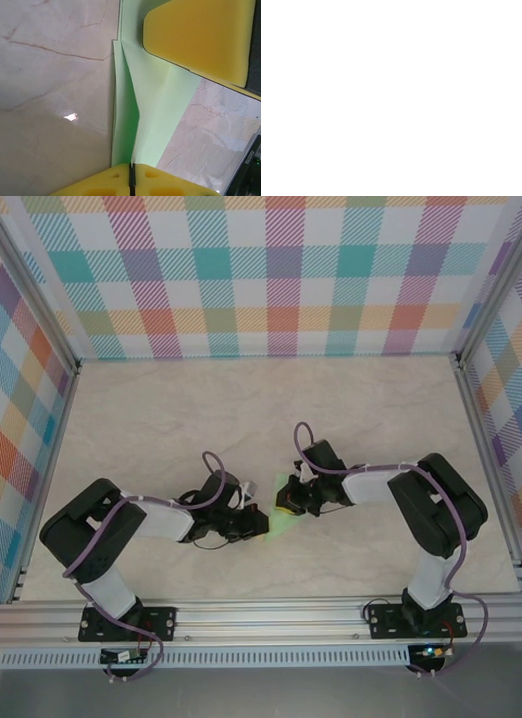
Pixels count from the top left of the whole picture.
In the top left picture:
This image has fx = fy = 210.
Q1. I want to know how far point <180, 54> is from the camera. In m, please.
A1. 0.070 metres

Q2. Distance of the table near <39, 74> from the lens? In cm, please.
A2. 5.7 centimetres

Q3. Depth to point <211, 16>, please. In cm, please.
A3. 6.2 centimetres

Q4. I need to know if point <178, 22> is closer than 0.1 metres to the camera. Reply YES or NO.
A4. YES

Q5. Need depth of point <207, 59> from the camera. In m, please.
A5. 0.065 metres

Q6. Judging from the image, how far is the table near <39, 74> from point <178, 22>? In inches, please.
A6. 1.8 inches

